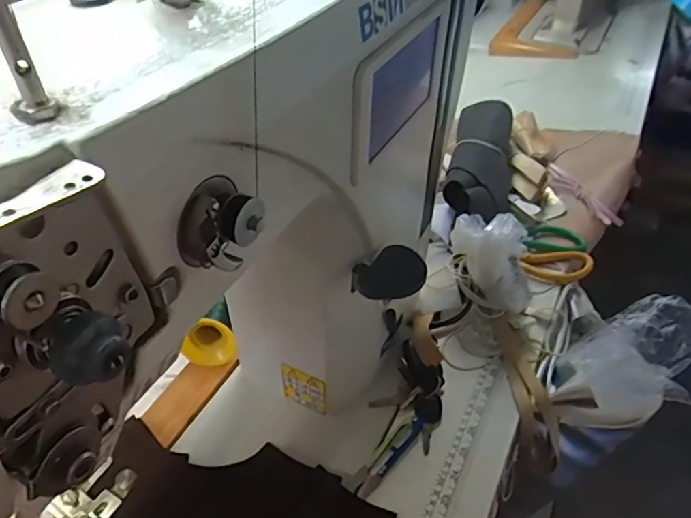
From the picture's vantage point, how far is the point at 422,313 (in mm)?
646

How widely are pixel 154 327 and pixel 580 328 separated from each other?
58.3cm

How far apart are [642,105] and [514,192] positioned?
584mm

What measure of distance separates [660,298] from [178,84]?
0.517 meters

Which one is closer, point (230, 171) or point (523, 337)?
point (230, 171)

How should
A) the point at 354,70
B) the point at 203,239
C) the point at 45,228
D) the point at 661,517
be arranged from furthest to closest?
the point at 661,517, the point at 354,70, the point at 203,239, the point at 45,228

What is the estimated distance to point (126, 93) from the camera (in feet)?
0.609

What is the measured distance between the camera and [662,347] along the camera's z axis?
54.8cm

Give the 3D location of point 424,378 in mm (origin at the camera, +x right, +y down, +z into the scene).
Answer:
(83, 125, 566)

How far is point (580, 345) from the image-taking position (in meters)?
0.592

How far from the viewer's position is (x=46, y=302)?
0.150 meters

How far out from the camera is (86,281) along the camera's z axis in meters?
0.183

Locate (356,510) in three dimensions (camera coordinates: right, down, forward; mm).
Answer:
(10, 223, 480)

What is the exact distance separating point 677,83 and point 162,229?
1.767 meters

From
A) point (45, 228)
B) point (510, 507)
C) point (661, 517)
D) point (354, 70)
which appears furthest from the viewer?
point (661, 517)

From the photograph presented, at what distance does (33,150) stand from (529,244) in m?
0.655

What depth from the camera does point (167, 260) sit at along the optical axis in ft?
0.717

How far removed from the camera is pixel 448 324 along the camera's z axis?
24.98 inches

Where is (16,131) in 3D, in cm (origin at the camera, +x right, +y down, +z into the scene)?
(-10.0, -3.9, 16.4)

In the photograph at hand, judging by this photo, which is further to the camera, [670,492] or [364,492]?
[670,492]

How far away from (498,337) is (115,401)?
1.532 ft

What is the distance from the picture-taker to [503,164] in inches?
28.85

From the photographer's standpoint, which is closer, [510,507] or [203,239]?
[203,239]
